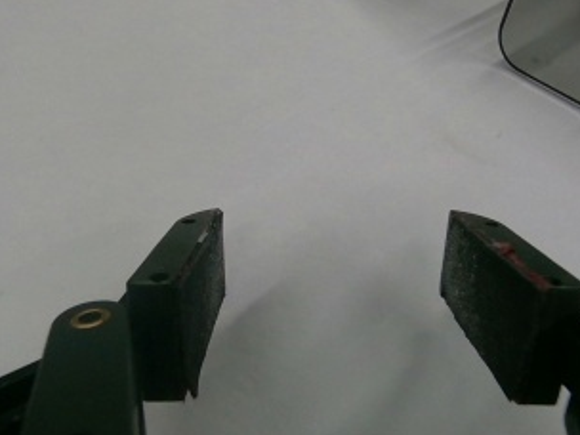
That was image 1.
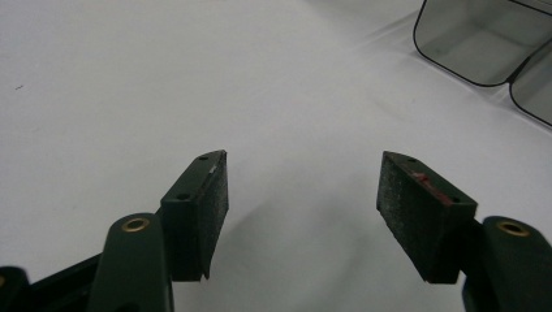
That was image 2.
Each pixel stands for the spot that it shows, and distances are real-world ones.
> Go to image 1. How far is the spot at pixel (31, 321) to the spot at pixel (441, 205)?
Around 16.2 centimeters, point to point.
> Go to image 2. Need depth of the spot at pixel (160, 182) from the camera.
It's roughly 14.9 centimeters from the lens.
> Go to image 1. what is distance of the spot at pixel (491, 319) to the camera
It's about 8.8 centimeters away.
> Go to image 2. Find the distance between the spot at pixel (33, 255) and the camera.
Approximately 11.9 centimeters.
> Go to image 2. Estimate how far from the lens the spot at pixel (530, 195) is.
It's about 16.9 centimeters away.
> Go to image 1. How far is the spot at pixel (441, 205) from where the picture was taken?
Depth: 18.0 centimeters.
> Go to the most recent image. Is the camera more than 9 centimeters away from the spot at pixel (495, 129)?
yes
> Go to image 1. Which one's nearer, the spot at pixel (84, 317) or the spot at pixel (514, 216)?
The spot at pixel (84, 317).
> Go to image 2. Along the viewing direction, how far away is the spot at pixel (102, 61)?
It's about 20.7 centimeters away.
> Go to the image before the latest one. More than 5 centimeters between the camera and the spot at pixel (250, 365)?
yes
